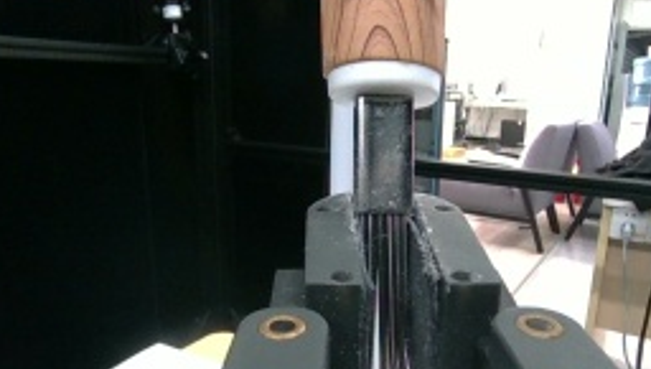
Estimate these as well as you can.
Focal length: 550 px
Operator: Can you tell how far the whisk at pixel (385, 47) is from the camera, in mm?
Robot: approximately 101 mm
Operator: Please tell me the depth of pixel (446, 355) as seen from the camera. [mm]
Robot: approximately 79 mm
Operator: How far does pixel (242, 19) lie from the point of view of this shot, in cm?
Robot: approximately 149.8 cm
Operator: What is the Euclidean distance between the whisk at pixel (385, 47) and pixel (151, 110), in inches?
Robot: approximately 56.3 in
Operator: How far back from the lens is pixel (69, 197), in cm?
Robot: approximately 127.8 cm
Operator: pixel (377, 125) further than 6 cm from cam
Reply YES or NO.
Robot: YES
